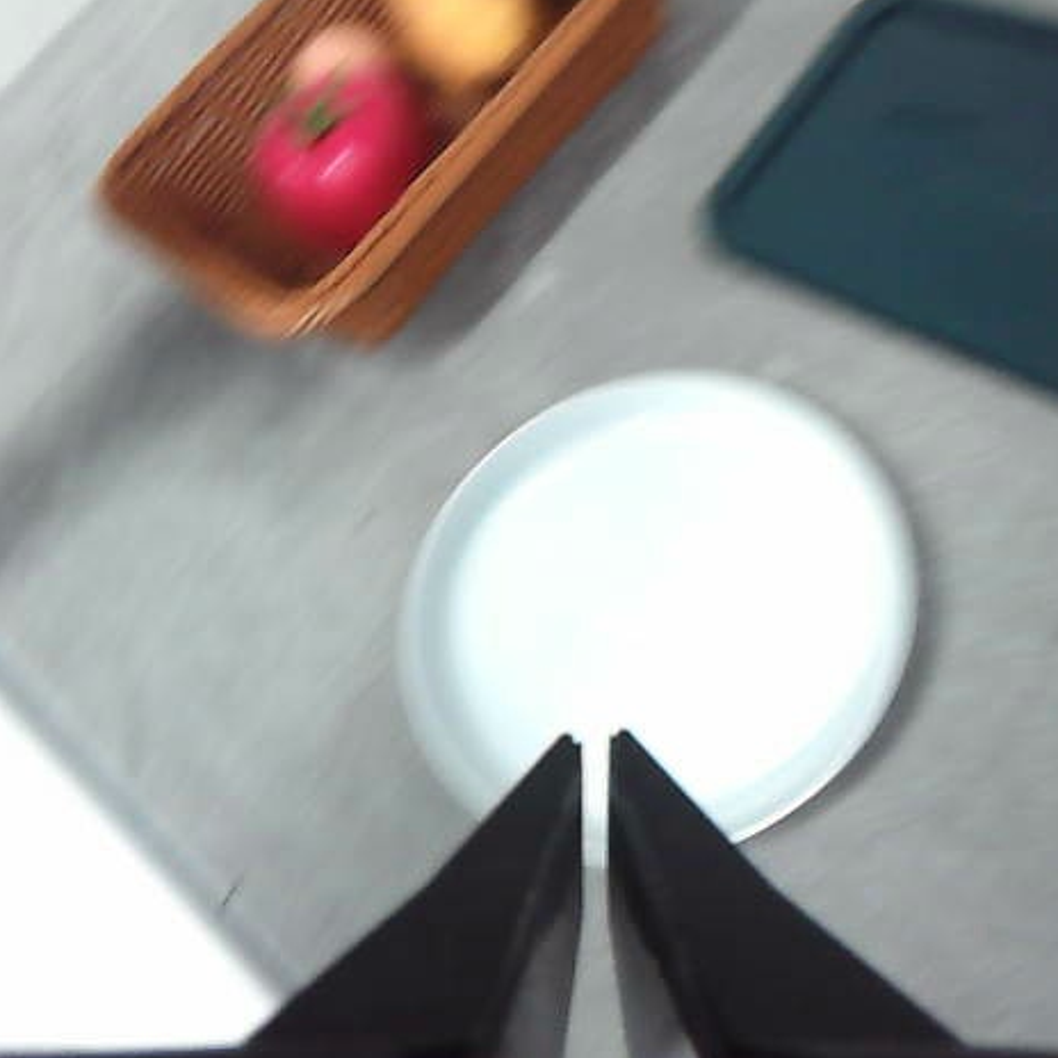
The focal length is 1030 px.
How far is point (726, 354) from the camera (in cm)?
42.5
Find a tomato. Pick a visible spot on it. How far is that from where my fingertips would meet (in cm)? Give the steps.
Where the fingertips would meet: at (598, 765), depth: about 12.3 cm
Tomato: at (340, 147), depth: about 46.7 cm
Forward = object depth - fingertip depth = 46.7 - 12.3 = 34.4 cm
Right of the fingertips: about -11.4 cm
Down from the fingertips: about -19.8 cm
Total distance = sqrt(forward^2 + right^2 + down^2) = sqrt(34.4^2 + (-11.4)^2 + (-19.8)^2) = 41.3 cm
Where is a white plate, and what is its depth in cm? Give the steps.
Pixel: (676, 566)
Opposite edges: (400, 658), (912, 568)
Size in the image = sqrt((912 - 400)^2 + (658 - 568)^2) = 520 px
Physical size: about 18.9 cm
Distance = focal length * physical size / size in the image = 1030 * 18.9 / 520 = 37.4 cm
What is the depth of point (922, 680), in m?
0.344
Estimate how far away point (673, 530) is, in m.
0.393
